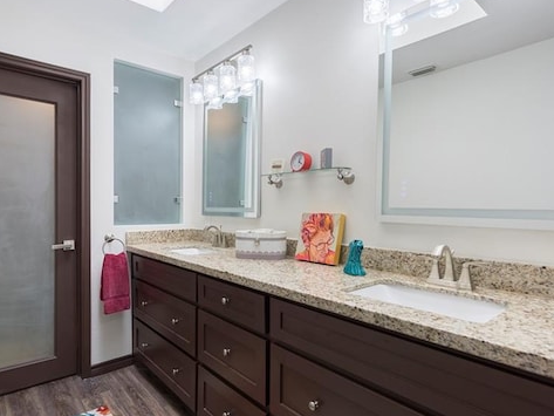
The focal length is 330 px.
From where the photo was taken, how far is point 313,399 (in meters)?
1.12

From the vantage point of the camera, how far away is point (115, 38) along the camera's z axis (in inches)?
95.0

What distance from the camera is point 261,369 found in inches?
51.4

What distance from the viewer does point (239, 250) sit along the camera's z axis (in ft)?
6.27

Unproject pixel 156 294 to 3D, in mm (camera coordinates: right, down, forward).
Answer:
(-772, 553, 2062)

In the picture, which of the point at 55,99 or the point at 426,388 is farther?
the point at 55,99

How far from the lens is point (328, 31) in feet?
5.99

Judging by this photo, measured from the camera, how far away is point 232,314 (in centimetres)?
145

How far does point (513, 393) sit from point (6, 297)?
258 centimetres

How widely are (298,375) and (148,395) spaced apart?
1389 millimetres

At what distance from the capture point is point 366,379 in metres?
0.97

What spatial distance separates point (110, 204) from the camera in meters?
2.37

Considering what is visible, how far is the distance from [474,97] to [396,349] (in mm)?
1004

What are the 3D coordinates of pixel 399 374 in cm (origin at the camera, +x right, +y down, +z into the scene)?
(33, 44, 90)

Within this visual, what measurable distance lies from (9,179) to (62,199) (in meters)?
0.31

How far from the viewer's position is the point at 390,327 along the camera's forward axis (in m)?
0.91

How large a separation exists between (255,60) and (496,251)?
183cm

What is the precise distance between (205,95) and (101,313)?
180cm

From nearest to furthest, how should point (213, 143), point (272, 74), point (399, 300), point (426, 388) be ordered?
point (426, 388), point (399, 300), point (272, 74), point (213, 143)

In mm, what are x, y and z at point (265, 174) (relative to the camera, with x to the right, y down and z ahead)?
(-84, -220, 2188)

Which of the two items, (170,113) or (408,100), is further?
(170,113)

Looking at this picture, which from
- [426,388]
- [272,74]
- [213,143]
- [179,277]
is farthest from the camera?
[213,143]
